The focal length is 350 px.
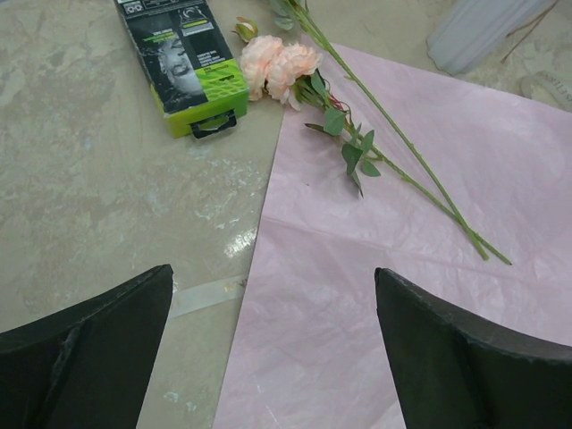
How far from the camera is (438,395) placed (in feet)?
0.286

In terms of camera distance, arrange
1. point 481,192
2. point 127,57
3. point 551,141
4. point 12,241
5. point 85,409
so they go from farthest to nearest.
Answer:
point 551,141 → point 481,192 → point 127,57 → point 12,241 → point 85,409

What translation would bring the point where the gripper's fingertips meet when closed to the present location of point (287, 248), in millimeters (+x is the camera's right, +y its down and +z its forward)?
(3, 13, 263)

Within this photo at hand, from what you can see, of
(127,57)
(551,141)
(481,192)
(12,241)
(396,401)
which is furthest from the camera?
(551,141)

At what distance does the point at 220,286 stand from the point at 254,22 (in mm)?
329

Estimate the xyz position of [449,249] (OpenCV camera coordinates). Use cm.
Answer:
(20.6, 4.3, 45.4)

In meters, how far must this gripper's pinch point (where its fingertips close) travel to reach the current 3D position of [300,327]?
0.267

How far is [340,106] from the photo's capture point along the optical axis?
0.426 metres

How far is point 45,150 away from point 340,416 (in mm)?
443

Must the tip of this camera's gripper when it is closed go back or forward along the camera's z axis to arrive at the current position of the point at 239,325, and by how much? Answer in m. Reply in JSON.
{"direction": "forward", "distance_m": 0.234}

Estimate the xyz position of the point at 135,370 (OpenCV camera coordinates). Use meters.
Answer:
(-0.051, 0.050, 0.112)

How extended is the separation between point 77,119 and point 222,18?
22.7cm

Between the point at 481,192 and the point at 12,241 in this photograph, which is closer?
the point at 12,241

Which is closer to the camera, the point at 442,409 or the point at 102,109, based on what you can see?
the point at 442,409

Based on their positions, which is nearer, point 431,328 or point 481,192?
point 431,328

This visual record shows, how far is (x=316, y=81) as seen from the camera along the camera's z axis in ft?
1.376

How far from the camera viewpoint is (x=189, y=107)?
1.218 feet

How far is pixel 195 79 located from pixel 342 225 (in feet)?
0.782

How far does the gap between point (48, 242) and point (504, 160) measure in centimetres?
59.2

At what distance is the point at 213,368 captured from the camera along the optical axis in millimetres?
370

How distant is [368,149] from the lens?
0.440m

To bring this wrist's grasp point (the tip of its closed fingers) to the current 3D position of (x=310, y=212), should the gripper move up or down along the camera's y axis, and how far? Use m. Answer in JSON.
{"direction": "up", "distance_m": 0.030}

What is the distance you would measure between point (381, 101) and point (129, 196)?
34.8cm

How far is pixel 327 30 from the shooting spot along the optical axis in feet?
1.610

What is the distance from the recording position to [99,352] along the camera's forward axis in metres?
0.091

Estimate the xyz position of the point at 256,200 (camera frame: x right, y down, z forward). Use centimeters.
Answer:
(-4.2, -2.0, 41.9)

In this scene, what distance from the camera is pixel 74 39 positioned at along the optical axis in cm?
41.8
